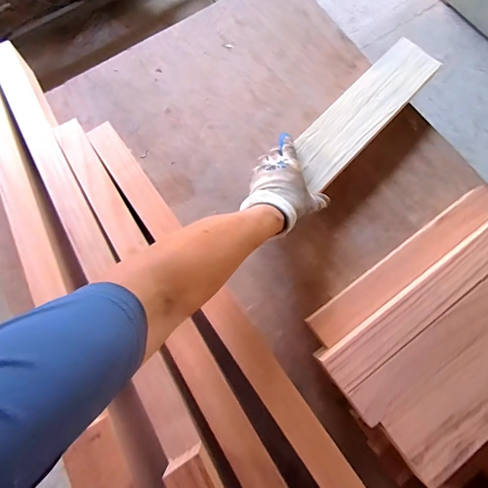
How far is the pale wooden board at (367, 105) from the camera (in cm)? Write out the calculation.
Endpoints: (424, 50), (303, 175)
Physical size ≈ 32.4 cm
Size in pixels = √((424 − 303)² + (175 − 50)²) = 174 px
Focal length ≈ 360 px
Distance = focal length × physical size / size in pixels = 360 × 32.4 / 174 = 67.0 cm
